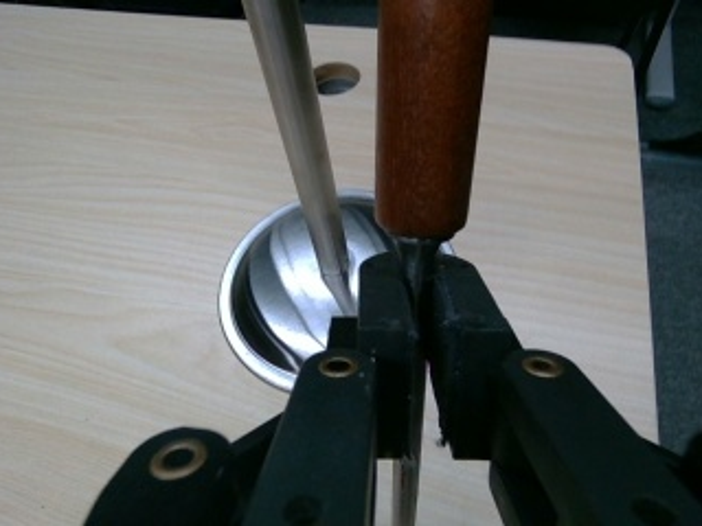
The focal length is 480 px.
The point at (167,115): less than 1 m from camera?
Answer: yes
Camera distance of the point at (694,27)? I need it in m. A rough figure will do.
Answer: approximately 1.40 m
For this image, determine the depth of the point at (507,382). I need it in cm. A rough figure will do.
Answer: approximately 7 cm
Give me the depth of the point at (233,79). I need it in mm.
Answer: approximately 434 mm
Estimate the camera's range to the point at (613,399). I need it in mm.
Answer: approximately 241 mm
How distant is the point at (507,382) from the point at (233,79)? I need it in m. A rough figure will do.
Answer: approximately 0.43 m
